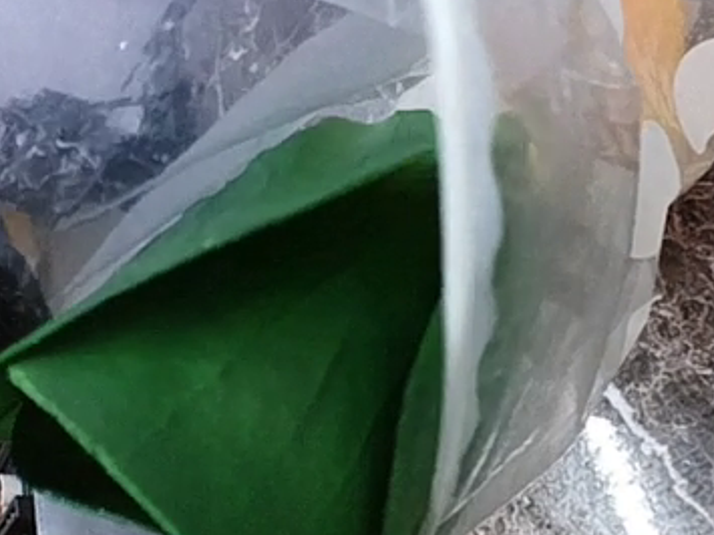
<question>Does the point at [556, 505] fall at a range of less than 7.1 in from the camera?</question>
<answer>No</answer>
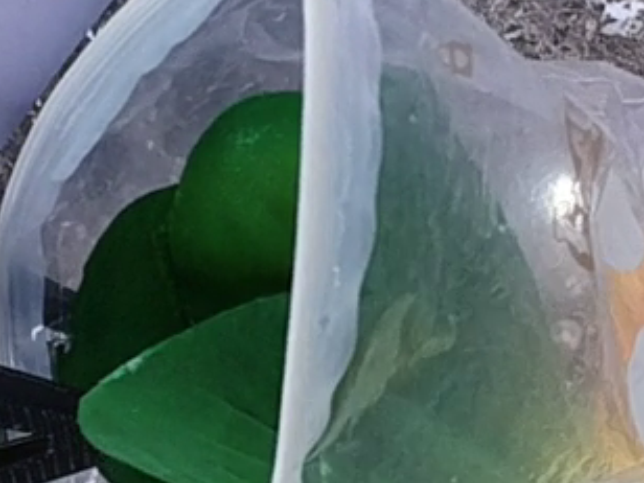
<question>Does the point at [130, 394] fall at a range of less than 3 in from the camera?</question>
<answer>No</answer>
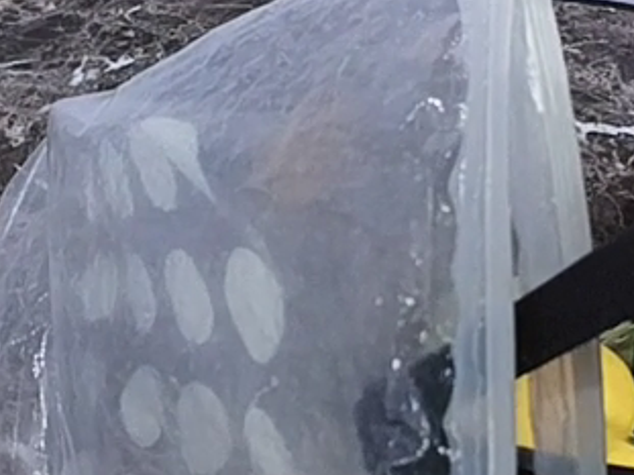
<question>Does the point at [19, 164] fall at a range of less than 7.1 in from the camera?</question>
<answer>No</answer>
